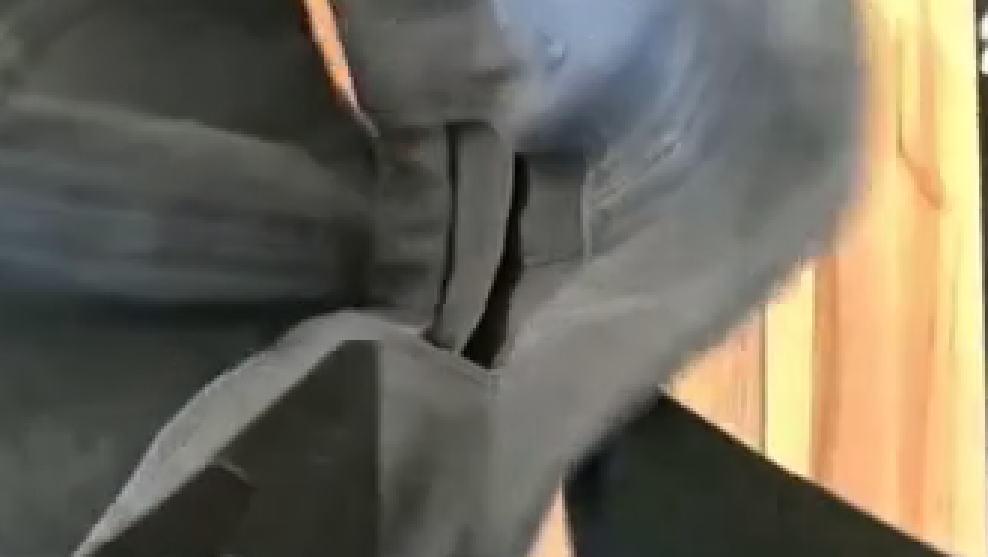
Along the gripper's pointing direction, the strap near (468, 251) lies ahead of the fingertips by 4.3 centimetres.
